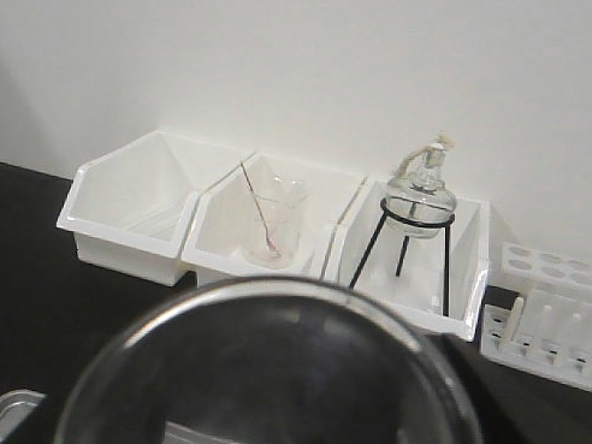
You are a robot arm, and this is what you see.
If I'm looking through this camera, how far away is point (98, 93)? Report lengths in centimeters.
Approximately 86.4 centimeters.

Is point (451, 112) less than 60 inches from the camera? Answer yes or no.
yes

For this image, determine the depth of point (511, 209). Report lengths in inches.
Close to 29.7 inches.

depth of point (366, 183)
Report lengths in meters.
I'd estimate 0.768 meters.

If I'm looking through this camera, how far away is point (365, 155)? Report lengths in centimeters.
Its depth is about 78.2 centimeters.

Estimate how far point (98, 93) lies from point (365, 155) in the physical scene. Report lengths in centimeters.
Roughly 40.2 centimeters.

